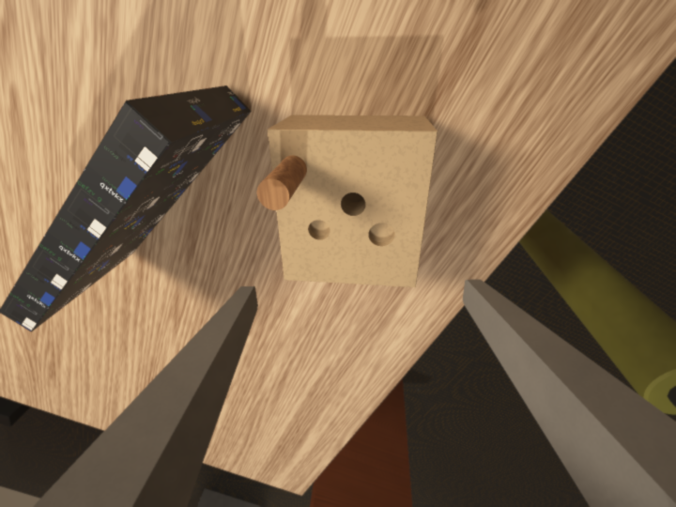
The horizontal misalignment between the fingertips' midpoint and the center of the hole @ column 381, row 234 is 23mm.
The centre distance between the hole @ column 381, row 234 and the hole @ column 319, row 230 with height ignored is 51mm.
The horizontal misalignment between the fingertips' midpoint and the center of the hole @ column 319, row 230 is 42mm.
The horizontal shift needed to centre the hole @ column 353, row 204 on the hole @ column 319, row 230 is 36mm.
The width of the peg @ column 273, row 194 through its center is 20mm.
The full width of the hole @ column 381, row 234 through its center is 21mm.
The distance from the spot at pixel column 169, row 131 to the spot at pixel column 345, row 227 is 136mm.
